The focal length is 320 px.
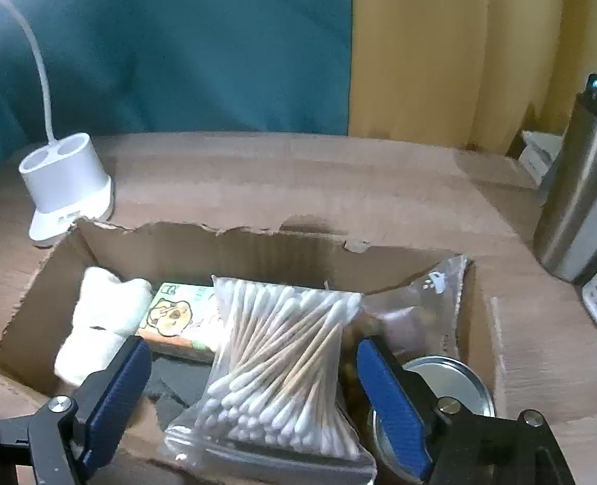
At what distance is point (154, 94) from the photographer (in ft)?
1.217

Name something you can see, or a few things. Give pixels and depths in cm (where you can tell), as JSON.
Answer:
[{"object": "steel tumbler", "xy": [589, 202]}, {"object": "metal-lidded jar", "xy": [442, 380], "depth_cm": 11.5}, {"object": "cartoon-printed pack", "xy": [180, 318], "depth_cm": 17.4}, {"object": "torn cardboard box", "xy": [248, 244], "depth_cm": 17.5}]

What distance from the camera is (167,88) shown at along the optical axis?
0.364 meters

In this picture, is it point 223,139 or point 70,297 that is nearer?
point 70,297

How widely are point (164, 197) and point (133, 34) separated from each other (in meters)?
0.221

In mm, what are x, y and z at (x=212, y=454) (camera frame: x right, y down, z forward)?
(-30, 81, 100)

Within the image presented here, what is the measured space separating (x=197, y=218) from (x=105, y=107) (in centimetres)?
28.0

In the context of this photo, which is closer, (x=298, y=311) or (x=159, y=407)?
(x=298, y=311)

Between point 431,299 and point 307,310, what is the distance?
0.066m

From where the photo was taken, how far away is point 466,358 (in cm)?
13.8

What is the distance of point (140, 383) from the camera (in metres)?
0.091

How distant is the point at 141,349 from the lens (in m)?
0.097

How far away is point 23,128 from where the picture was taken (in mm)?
405

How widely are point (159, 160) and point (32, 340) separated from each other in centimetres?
27.6

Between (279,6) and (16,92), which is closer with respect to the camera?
(279,6)

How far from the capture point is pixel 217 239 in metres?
0.175

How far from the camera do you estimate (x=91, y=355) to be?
14.8 cm

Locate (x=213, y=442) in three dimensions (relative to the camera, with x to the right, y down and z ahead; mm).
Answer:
(-31, 78, 106)
